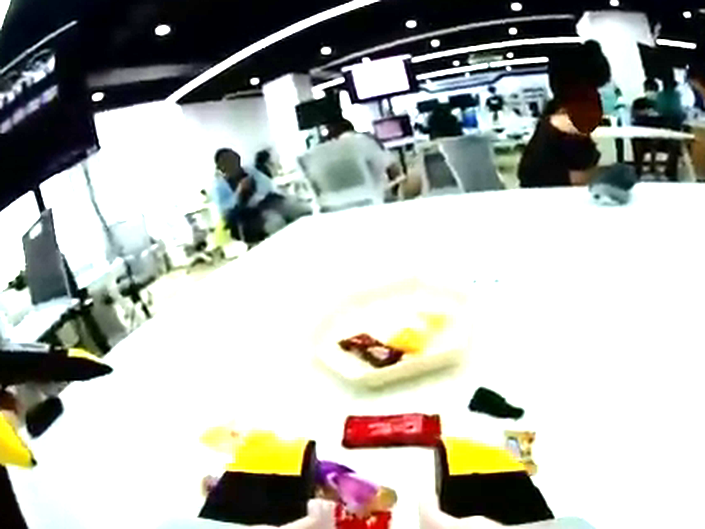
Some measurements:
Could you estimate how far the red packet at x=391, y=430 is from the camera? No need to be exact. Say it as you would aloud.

twenty-six centimetres

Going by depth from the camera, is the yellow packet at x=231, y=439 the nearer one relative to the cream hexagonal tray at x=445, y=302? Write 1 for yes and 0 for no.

1

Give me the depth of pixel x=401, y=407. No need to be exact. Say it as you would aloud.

thirty centimetres

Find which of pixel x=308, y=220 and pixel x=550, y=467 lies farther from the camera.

pixel x=308, y=220

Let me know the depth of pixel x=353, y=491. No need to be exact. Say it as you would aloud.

twenty-one centimetres

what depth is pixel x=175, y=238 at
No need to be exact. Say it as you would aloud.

four hundred twenty-eight centimetres

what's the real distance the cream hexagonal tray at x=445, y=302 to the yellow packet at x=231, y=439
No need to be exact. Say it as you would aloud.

thirty centimetres

